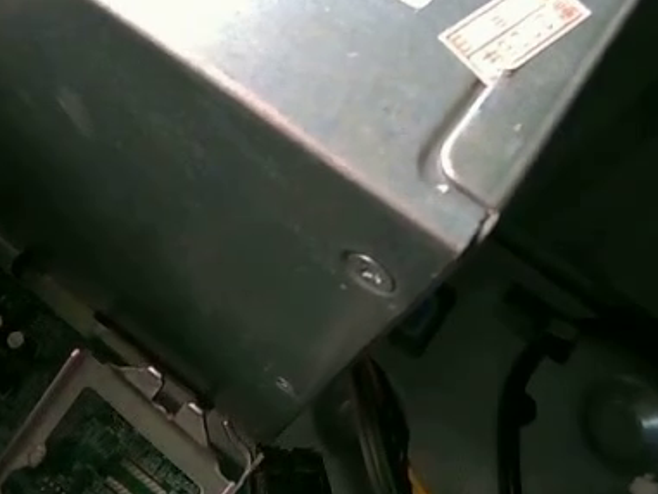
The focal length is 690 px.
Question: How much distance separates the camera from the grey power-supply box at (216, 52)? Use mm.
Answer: Around 60 mm.

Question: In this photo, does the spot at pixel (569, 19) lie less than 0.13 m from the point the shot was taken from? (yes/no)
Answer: Yes.

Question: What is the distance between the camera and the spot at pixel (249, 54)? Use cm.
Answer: Around 6 cm.

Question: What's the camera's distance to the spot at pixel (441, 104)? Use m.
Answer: Around 0.06 m.

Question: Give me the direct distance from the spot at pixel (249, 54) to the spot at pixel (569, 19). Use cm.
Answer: Around 3 cm.

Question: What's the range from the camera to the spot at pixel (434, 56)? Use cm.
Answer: Around 6 cm.

